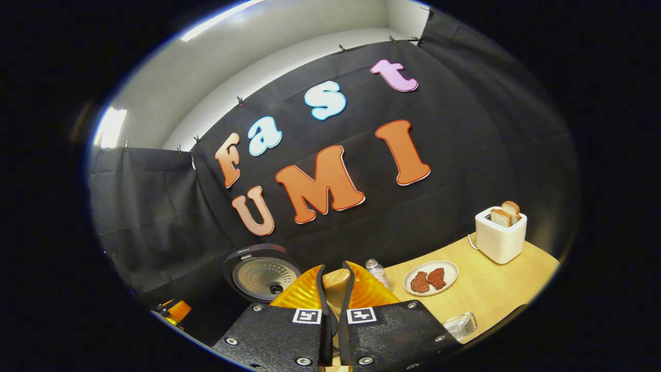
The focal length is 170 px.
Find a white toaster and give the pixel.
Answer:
[500, 235]

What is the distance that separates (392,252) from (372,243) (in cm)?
11.5

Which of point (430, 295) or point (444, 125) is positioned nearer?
point (430, 295)

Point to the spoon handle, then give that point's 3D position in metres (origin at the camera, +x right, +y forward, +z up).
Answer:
(335, 282), at (0.003, 0.099, -0.075)

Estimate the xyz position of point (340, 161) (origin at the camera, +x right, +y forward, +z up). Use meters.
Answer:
(0.037, 0.699, 0.133)

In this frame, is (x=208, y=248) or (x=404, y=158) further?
(x=208, y=248)

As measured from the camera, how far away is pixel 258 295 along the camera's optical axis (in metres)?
0.336

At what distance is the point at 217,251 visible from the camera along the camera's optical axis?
82.5 cm

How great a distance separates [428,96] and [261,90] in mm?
961

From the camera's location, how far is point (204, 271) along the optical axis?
0.641m

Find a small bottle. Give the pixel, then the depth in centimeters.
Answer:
[377,269], 45.2 centimeters

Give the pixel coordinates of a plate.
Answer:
[448, 268]

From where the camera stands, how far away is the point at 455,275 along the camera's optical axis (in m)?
0.359

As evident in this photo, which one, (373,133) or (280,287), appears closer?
(280,287)

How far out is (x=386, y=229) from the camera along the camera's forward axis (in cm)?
69.0

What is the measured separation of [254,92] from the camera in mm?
821

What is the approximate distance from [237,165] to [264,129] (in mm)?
293

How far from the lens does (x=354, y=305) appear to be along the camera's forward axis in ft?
0.239

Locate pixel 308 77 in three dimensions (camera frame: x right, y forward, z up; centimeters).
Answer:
(-12.9, 70.7, 70.3)

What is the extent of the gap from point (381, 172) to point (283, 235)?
618 mm

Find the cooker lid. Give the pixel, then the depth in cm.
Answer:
(263,276), 34.4 cm

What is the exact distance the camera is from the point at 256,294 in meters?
0.335
